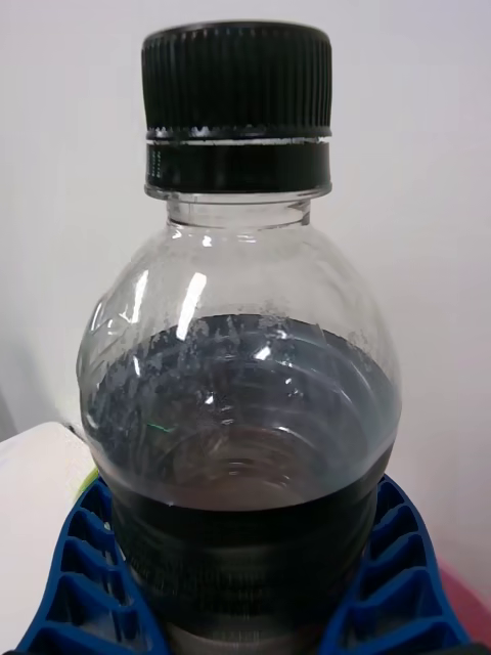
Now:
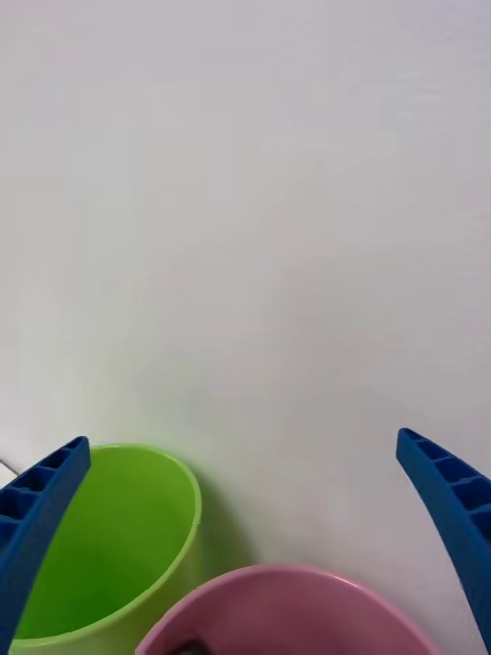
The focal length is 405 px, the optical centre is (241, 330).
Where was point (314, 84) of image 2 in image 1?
[387, 111]
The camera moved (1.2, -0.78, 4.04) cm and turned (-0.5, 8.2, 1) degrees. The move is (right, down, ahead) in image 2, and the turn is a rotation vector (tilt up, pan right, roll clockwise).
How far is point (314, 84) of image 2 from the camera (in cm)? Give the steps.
In image 1: (387, 111)
Lens distortion: small
Without the rotation = (387, 111) rotated by (0.5, -8.2, -1) degrees = (321, 113)
Parallax in y = 113 - 84 = 29 px
Pixels from centre = 113 - 330 = -217 px
Depth = (focal length * move down - pixels from centre * move ahead) / parallax = (405 * (-0.78) - (-217) * 4.04) / 29 = (-315.9 - (-876.68)) / 29 = 560.78 / 29 = 19.3 cm
